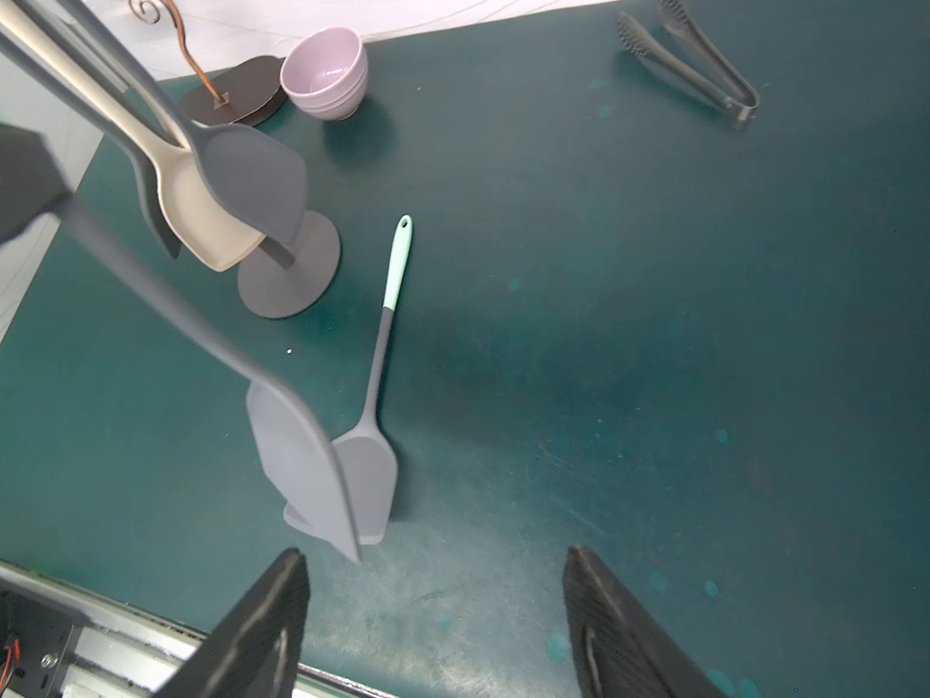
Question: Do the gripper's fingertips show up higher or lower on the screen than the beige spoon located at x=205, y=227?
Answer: Lower.

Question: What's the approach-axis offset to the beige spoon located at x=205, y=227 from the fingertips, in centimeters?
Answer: 29.9 centimeters.

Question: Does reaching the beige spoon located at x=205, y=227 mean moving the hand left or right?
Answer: Left.

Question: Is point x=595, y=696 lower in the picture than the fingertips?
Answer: Yes.

